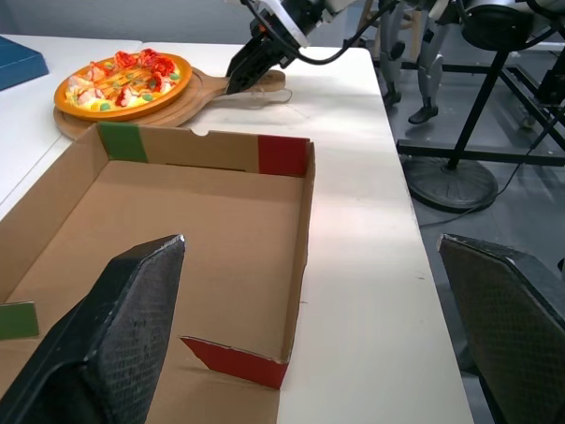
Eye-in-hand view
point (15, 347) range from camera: 239mm.
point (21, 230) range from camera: 283mm.
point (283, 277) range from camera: 289mm.
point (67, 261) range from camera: 296mm.
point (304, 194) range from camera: 346mm.
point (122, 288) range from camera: 66mm.
